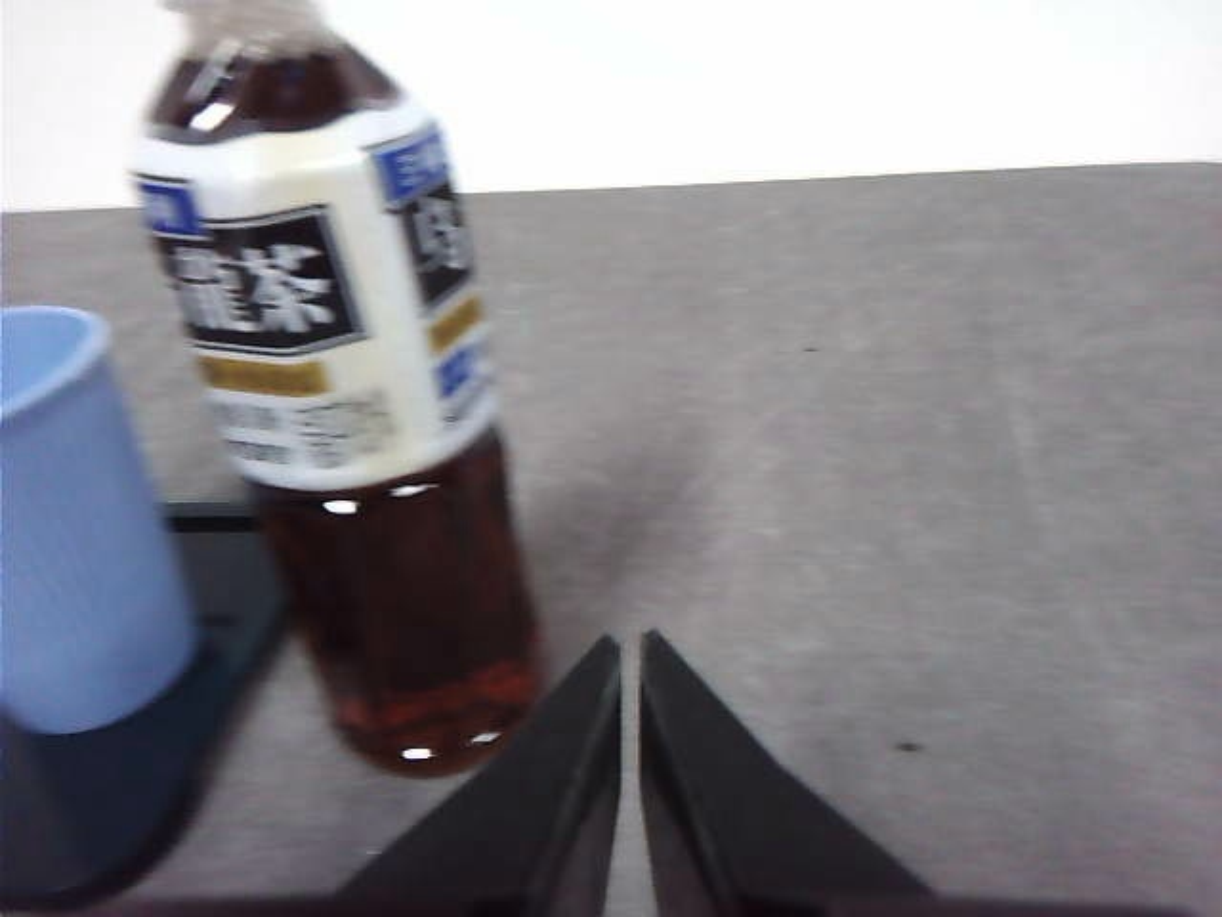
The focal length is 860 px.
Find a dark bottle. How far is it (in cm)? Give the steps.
Location: (354, 362)
Edges: (216, 415), (485, 335)
Size in the image = √((485 − 216)² + (415 − 335)²) = 281 px
Real size ≈ 6.3 cm
Distance from the camera = focal length × real size ÷ size in the image = 860 × 6.3 ÷ 281 = 19.3 cm
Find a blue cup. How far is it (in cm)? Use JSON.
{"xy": [71, 526], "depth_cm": 22.4}
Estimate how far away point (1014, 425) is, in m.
0.37
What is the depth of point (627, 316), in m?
0.48
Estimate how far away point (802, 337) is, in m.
0.45
